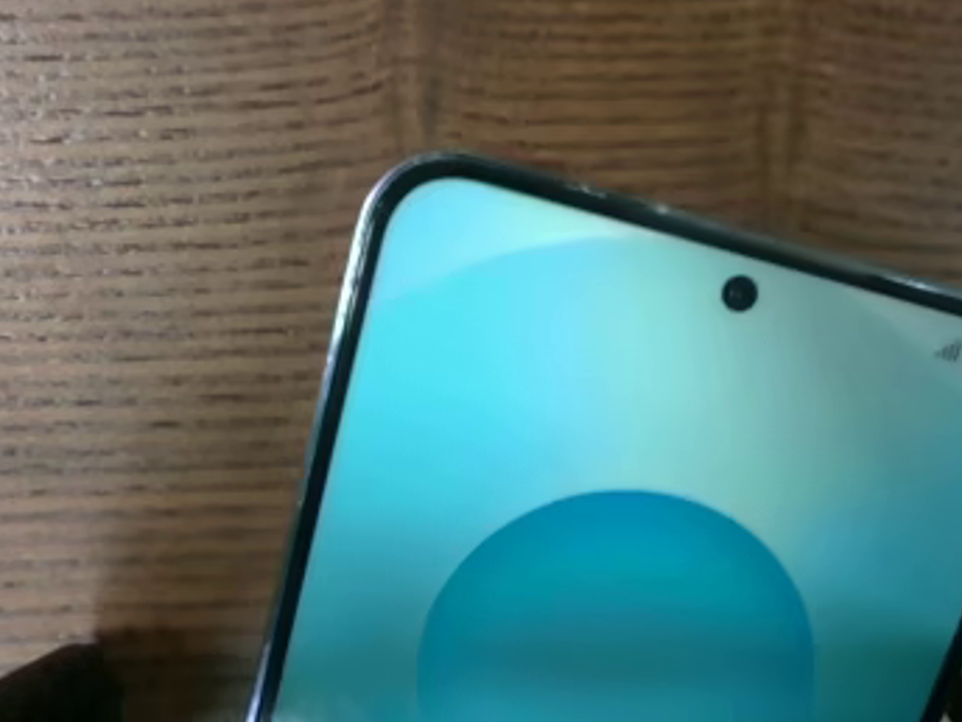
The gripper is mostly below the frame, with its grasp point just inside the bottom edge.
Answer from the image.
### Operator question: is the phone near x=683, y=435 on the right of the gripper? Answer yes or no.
Yes

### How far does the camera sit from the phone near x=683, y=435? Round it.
9 cm

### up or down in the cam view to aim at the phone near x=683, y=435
Up

